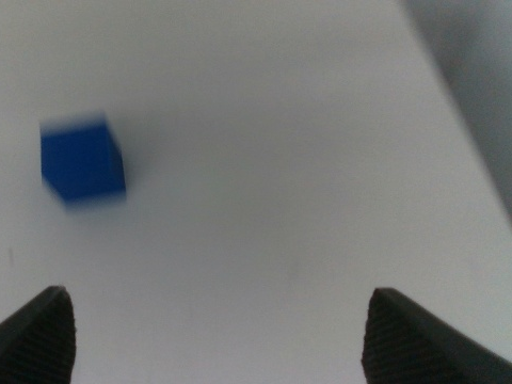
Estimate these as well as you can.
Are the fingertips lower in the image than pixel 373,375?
no
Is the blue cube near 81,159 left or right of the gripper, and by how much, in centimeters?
8.9 to the left
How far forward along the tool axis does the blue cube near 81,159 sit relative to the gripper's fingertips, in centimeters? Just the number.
23.2
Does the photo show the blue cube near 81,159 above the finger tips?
yes
